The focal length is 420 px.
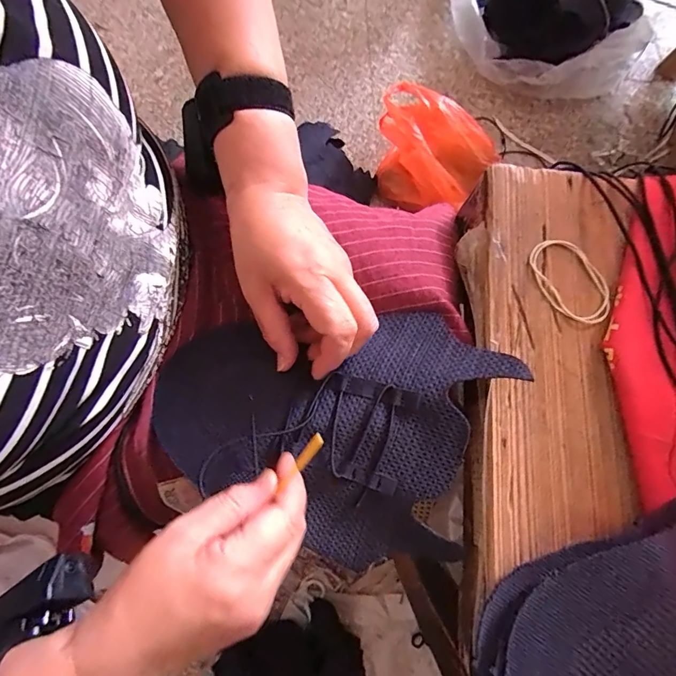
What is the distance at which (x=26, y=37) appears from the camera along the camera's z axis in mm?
181

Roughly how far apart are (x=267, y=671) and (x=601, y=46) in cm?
124.9

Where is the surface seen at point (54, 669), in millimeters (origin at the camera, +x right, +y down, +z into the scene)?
(-141, 165, 209)

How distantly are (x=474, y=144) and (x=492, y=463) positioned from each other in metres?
0.627

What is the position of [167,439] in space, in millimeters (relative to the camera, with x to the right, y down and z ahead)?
(-124, 74, 306)

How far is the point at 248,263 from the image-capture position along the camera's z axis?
0.283 meters

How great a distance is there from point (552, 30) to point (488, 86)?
0.158 metres

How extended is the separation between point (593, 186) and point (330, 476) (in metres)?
0.302

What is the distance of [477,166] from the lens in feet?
2.467

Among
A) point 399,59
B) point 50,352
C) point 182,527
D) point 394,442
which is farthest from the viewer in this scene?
point 399,59

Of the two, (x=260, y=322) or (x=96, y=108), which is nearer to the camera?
(x=96, y=108)

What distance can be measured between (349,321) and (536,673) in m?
0.241

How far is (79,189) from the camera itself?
0.684 ft

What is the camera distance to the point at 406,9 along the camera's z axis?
0.897 m

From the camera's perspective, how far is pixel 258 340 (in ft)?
1.100

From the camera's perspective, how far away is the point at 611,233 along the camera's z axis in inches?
12.86

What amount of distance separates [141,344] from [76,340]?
5.8 cm

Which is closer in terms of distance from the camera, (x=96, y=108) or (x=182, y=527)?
(x=96, y=108)

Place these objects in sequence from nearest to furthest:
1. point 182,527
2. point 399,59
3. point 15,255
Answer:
point 15,255 → point 182,527 → point 399,59

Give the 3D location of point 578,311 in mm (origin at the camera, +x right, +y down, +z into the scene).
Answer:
(182, -20, 317)

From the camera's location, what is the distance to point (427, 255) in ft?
1.121

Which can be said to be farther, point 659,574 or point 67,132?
point 659,574

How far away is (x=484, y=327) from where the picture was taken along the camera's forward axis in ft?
1.053
